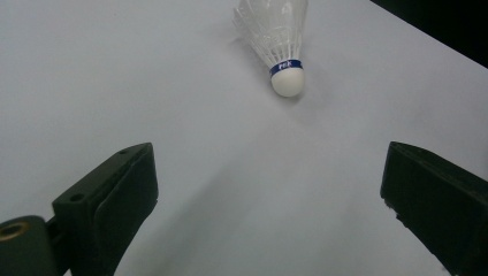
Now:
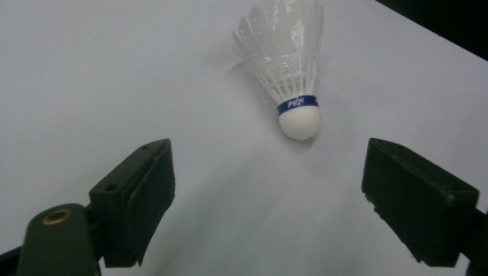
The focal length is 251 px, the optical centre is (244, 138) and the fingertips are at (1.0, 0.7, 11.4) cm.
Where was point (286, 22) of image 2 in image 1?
[278, 1]
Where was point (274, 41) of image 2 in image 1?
[268, 16]
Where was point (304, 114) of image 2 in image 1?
[291, 74]
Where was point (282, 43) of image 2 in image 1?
[274, 17]
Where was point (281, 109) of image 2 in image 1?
[273, 71]
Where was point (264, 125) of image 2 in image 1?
[259, 86]
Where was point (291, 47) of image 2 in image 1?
[282, 21]
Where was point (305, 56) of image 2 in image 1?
[292, 29]
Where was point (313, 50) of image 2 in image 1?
[299, 24]
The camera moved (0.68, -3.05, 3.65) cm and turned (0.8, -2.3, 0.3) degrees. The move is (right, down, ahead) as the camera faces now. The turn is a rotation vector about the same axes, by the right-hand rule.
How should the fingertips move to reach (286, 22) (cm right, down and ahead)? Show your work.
Same point in image 1: (278, 1)
Lens distortion: small
Without the rotation = (278, 1) rotated by (-0.8, 2.3, -0.3) degrees = (287, 4)
Disparity in y = 4 - 22 = -18 px
Pixels from centre = 4 - 138 = -134 px
Depth = (focal length * move down - pixels from centre * move ahead) / disparity = (251 * (-3.05) - (-134) * 3.65) / (-18) = (-765.55 - (-489.1)) / (-18) = -276.45 / (-18) = 15.4 cm
Right of the camera = (x - centre x) * depth / focal length = (286 - 244) * 15.4 / 251 = 2.6 cm
Down from the camera = (y - centre y) * depth / focal length = (22 - 138) * 15.4 / 251 = -7.1 cm
From the fingertips = (right, down, depth) - fingertips = (2.6, -7.1, 15.4) - (1.0, 0.7, 11.4) = (1.6, -7.8, 4.0) cm
Between the fingers? no
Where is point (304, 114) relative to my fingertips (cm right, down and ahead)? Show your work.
Same point in image 1: (291, 74)
Lens distortion: small
Without the rotation = (291, 74) rotated by (-0.8, 2.3, -0.3) degrees = (301, 77)
Disparity in y = 77 - 114 = -37 px
Pixels from centre = 77 - 138 = -61 px
Depth = (focal length * move down - pixels from centre * move ahead) / disparity = (251 * (-3.05) - (-61) * 3.65) / (-37) = (-765.55 - (-222.65)) / (-37) = -542.9 / (-37) = 14.7 cm
Right of the camera = (x - centre x) * depth / focal length = (304 - 244) * 14.7 / 251 = 3.5 cm
Down from the camera = (y - centre y) * depth / focal length = (114 - 138) * 14.7 / 251 = -1.4 cm
From the fingertips = (right, down, depth) - fingertips = (3.5, -1.4, 14.7) - (1.0, 0.7, 11.4) = (2.5, -2.1, 3.3) cm
Between the fingers? no
